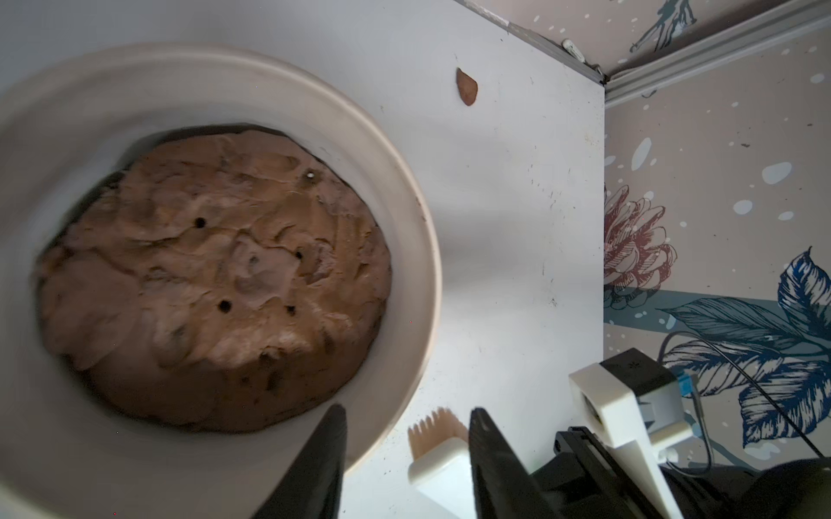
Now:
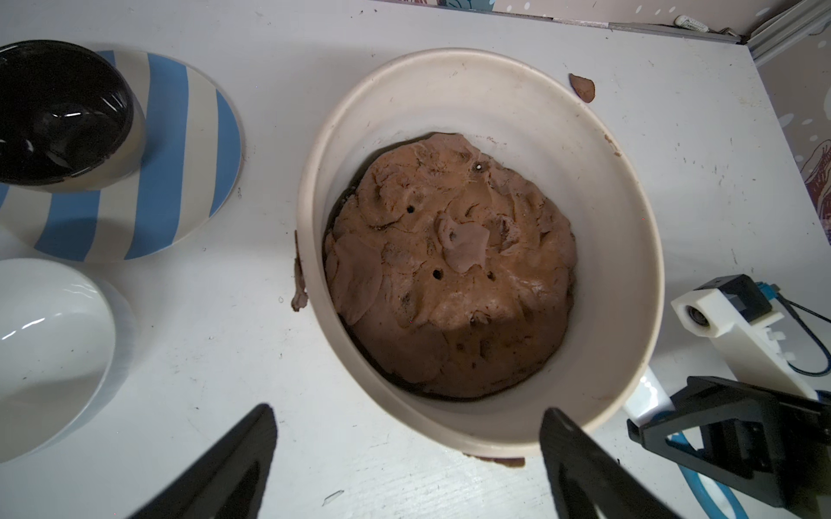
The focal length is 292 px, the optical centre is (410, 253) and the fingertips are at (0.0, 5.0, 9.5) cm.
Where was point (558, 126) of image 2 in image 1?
[382, 168]
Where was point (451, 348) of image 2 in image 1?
[230, 385]
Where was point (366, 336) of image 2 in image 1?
[106, 381]
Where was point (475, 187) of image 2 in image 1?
[296, 202]
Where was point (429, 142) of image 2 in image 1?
[240, 138]
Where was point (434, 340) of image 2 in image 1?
[207, 380]
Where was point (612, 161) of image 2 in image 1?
[419, 224]
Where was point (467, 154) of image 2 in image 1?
[296, 159]
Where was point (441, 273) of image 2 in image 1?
[229, 306]
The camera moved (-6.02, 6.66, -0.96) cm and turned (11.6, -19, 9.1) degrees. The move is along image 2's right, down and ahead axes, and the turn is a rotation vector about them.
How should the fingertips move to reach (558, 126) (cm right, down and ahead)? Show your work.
Match in image 1: (382, 168)
Lens distortion: small
Corrected for the turn = (382, 168) rotated by (-11.6, 19, -9.1) degrees = (471, 226)
Disparity in y = 226 − 126 = 100 px
Pixels from centre = 226 − 253 = -27 px
Depth = (focal length × move down − pixels from centre × move ahead) / disparity = (292 × 6.66 − (-27) × (-0.96)) / 100 = (1944.72 − 25.92) / 100 = 1918.8 / 100 = 19.2 cm
Right of the camera ≈ 9.8 cm
Down from the camera ≈ -7.8 cm
Offset = (right, down, depth) − fingertips = (9.8, -7.8, 19.2) − (0.0, 5.0, 9.5) = (9.8, -12.8, 9.7) cm
Between the fingers? no
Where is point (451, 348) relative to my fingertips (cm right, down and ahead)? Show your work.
Match in image 1: (230, 385)
Lens distortion: small
Corrected for the turn = (230, 385) rotated by (-11.6, 19, -9.1) degrees = (357, 461)
Disparity in y = 461 − 348 = 113 px
Pixels from centre = 461 − 253 = 208 px
Depth = (focal length × move down − pixels from centre × move ahead) / disparity = (292 × 6.66 − 208 × (-0.96)) / 113 = (1944.72 − (-199.68)) / 113 = 2144.4 / 113 = 19.0 cm
Right of the camera ≈ 2.6 cm
Down from the camera ≈ 5.8 cm
Offset = (right, down, depth) − fingertips = (2.6, 5.8, 19.0) − (0.0, 5.0, 9.5) = (2.6, 0.8, 9.5) cm
Between the fingers? no
